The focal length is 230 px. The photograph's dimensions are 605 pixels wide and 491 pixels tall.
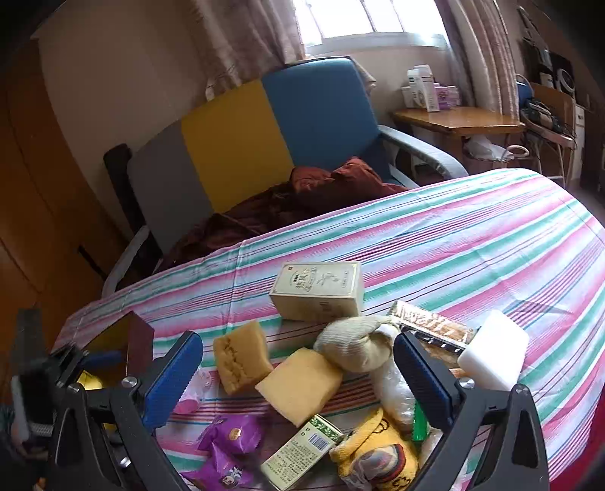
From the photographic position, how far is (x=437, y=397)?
6.0cm

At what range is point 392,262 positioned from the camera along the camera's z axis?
0.293m

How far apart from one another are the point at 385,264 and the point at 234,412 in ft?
0.851

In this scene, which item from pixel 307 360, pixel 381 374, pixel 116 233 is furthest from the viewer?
pixel 116 233

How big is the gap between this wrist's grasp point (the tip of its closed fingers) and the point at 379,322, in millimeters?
86

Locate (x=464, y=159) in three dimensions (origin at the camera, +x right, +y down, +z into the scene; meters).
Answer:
(0.688, -0.429, 0.699)

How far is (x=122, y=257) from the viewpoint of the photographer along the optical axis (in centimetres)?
78.8

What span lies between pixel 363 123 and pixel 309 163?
27.3 cm

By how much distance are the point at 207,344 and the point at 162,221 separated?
89.1 cm

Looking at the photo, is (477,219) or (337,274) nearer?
(337,274)

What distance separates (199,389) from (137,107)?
1.350 m

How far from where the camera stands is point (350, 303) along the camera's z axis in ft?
0.731

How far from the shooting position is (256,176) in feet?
2.791

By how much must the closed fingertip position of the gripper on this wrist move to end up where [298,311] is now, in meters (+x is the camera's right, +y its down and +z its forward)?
(0.000, 0.018, 0.131)

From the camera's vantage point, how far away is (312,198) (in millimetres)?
538

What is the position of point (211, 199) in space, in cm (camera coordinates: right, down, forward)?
(-35.7, -26.8, 89.7)

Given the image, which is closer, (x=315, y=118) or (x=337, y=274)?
(x=337, y=274)

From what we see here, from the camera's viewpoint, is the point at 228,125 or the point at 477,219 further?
the point at 228,125

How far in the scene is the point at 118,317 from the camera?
429 millimetres

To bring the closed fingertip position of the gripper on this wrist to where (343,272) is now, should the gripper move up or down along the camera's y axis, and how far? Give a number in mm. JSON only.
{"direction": "up", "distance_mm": 27}

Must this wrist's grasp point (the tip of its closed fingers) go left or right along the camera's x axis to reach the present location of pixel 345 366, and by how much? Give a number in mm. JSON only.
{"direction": "right", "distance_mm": 39}

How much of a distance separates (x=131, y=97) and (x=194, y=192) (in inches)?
29.66

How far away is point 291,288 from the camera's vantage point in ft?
0.824

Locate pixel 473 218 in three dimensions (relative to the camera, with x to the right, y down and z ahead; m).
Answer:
(0.286, -0.073, 0.291)

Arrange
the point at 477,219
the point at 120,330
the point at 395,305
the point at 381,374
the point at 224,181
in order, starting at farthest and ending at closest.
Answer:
1. the point at 224,181
2. the point at 120,330
3. the point at 477,219
4. the point at 395,305
5. the point at 381,374

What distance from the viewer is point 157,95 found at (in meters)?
0.788

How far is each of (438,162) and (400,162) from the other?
71.9 cm
